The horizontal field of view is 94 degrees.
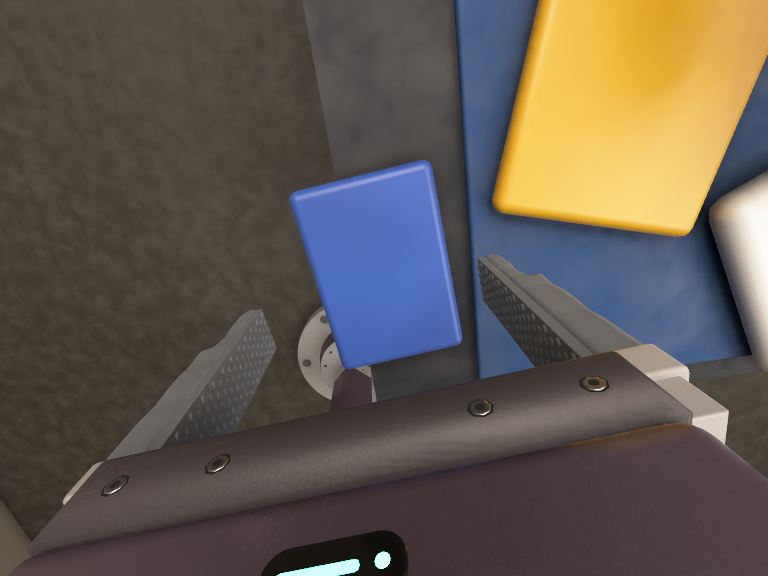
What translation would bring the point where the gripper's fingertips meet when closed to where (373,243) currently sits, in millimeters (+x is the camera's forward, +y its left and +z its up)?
(43, 1, 37)

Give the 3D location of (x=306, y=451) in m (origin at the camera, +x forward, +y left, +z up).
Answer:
(0.066, 0.014, -0.030)

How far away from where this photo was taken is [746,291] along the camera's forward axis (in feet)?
0.78

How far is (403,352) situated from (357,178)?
0.12m

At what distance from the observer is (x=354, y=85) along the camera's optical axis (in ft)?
0.68

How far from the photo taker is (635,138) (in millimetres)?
204

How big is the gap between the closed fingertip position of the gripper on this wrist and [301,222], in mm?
76

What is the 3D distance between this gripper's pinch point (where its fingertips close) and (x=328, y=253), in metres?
0.06

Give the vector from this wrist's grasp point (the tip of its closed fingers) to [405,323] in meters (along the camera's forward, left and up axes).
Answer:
(0.064, -0.020, -0.016)

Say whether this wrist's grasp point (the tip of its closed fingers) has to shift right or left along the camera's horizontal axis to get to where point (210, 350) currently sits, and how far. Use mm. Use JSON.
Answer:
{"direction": "left", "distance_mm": 65}

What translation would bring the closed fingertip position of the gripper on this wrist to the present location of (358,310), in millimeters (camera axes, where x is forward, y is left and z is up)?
(59, 12, -7)

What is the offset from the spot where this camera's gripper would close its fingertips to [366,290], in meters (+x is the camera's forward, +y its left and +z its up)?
(0.054, 0.006, 0.007)

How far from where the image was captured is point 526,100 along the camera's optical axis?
0.642ft

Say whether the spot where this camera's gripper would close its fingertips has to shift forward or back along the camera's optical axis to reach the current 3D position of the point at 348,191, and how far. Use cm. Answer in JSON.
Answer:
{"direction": "forward", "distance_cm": 3.1}

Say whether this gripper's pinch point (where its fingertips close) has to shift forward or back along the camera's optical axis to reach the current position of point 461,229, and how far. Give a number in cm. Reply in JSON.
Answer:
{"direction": "forward", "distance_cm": 5.4}

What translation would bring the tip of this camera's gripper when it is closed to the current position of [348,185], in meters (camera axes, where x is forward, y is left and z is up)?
(0.031, 0.016, 0.070)

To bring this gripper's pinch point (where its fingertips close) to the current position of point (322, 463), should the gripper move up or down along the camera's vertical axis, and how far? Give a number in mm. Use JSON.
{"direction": "down", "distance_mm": 22}

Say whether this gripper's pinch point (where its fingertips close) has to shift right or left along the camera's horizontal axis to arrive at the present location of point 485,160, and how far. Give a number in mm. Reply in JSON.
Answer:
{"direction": "right", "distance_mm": 67}

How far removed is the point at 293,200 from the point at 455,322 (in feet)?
0.44

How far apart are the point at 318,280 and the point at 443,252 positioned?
0.08 meters
